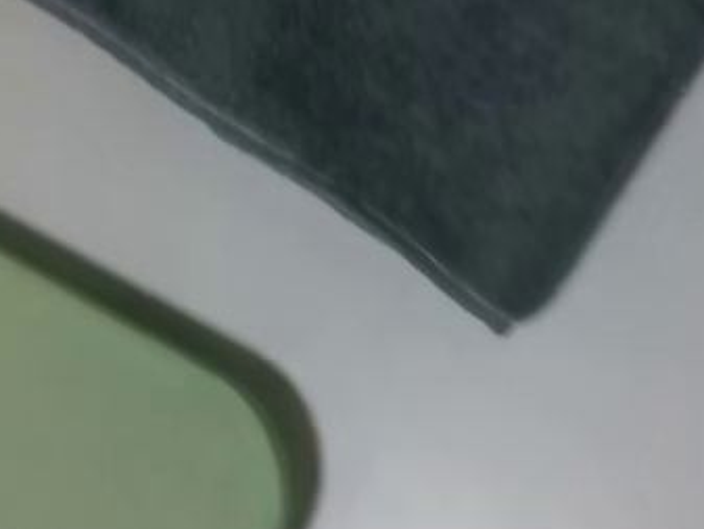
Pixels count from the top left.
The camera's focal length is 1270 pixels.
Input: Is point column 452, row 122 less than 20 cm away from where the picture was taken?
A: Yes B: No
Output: B
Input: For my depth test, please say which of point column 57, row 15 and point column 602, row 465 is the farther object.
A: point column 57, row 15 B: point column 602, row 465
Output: A
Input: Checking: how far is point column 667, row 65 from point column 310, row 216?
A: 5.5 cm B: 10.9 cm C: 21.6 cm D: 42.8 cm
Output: B
